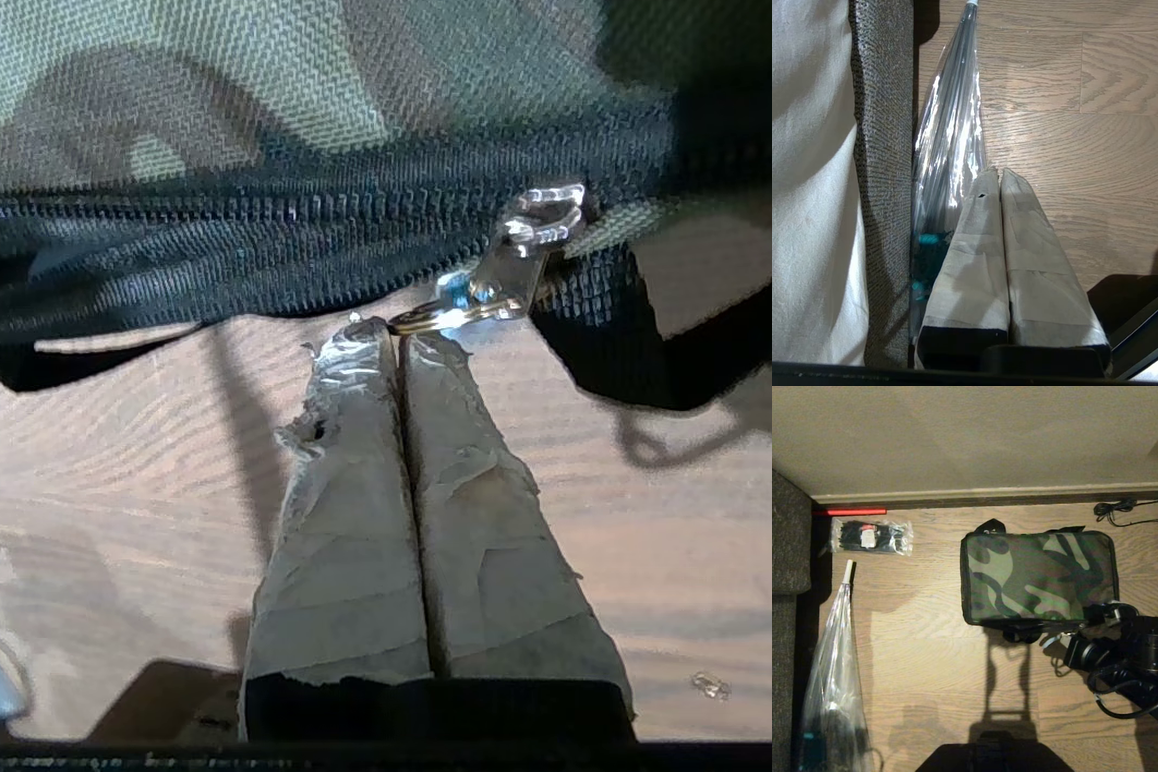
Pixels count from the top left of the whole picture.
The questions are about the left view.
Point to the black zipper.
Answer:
(242, 226)

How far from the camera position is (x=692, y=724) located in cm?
30.8

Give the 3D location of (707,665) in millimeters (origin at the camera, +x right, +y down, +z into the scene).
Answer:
(129, 113, 292)

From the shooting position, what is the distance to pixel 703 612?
0.282m

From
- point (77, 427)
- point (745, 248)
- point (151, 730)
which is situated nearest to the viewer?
point (745, 248)

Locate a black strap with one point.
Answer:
(721, 342)

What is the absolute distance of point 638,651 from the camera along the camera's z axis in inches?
11.81

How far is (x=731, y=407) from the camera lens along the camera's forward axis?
0.243 meters

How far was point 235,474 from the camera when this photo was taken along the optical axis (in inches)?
13.23

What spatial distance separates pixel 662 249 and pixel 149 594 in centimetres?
33.5

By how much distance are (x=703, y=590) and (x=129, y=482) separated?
27.5 cm

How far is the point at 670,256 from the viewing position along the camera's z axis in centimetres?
22.4

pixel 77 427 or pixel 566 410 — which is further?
pixel 77 427

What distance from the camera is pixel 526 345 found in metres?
0.256

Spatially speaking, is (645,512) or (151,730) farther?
(151,730)

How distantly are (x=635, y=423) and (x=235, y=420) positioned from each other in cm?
17.0

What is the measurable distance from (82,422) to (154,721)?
8.96 inches

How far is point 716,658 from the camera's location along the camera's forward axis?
28.9 centimetres

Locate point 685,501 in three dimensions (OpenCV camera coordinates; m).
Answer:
(0.109, 0.042, 0.264)
